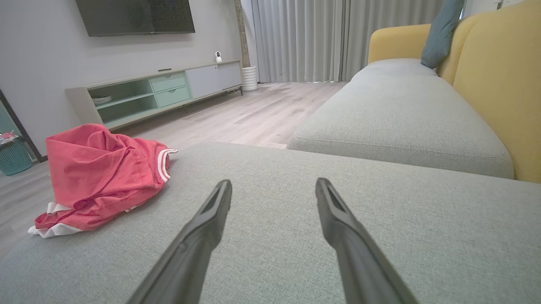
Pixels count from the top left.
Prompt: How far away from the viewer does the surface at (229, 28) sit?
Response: That's 125 inches.

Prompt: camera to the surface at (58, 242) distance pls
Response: Maybe 12 inches.

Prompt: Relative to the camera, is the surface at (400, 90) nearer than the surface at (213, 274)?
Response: No.

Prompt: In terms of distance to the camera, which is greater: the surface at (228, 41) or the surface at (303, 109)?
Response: The surface at (228, 41) is farther.

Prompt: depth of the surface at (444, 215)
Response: Somewhere near 9 inches.

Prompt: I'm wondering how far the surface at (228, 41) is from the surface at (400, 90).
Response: Estimated: 123 inches.

